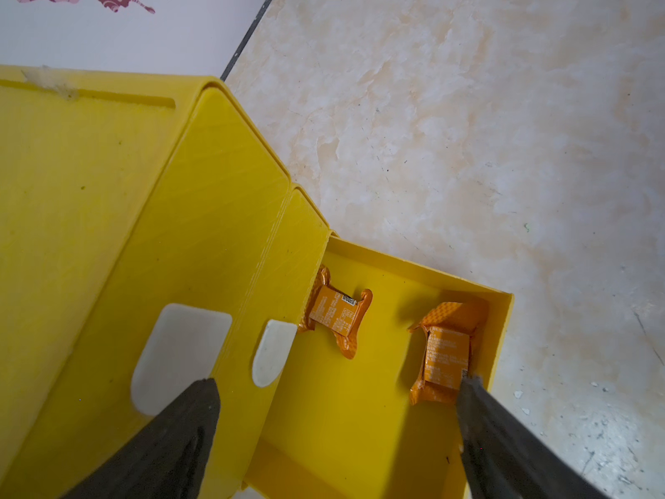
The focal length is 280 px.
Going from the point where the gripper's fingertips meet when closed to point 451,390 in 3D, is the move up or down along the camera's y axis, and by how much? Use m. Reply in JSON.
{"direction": "down", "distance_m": 0.058}

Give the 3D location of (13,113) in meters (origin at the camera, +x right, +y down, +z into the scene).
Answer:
(-0.158, -0.063, 0.134)

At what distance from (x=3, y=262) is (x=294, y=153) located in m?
0.293

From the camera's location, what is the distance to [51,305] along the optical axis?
8.7cm

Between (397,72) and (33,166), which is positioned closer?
(33,166)

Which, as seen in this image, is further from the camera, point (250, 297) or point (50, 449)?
point (250, 297)

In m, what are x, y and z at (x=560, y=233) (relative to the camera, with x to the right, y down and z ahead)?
(0.203, -0.014, 0.249)

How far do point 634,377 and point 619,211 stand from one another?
12.6cm

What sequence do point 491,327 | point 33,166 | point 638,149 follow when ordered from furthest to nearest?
point 638,149 > point 491,327 > point 33,166

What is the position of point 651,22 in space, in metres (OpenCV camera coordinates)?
(0.325, -0.217, 0.278)

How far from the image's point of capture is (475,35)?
33.1 centimetres

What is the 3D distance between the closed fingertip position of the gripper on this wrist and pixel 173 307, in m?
0.062

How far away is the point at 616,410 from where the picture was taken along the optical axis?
0.209m

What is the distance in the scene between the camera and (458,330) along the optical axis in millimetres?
241

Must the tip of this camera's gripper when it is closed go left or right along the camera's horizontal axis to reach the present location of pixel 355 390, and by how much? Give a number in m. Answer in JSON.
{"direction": "right", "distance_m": 0.022}

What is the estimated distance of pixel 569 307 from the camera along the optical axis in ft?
0.765

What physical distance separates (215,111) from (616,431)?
1.039ft

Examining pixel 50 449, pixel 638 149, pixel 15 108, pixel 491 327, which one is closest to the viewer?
pixel 50 449

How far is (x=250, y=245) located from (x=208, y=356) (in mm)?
49

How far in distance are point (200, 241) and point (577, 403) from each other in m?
0.283

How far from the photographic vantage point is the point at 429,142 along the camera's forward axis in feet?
1.010

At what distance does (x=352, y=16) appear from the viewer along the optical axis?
39.7 centimetres

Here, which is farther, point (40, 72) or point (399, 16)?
point (399, 16)

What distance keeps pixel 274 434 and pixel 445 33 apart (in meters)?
0.468

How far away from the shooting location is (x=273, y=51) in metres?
0.424

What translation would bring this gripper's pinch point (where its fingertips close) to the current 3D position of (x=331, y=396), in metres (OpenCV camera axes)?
(0.000, 0.080, 0.165)

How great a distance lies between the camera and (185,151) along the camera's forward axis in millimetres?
93
